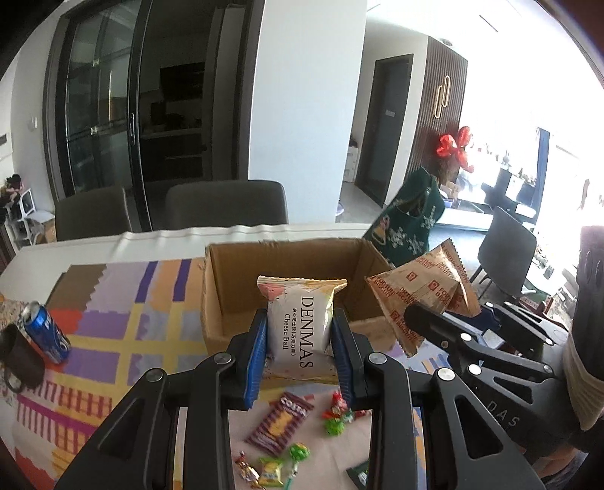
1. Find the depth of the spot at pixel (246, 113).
About 105 cm
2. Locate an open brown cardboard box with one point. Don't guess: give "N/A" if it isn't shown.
(287, 261)
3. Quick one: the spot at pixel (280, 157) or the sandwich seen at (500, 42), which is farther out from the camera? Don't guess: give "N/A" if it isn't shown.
N/A
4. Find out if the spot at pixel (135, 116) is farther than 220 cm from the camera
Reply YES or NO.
NO
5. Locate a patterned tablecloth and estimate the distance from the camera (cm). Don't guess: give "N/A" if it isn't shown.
(113, 313), 33 cm
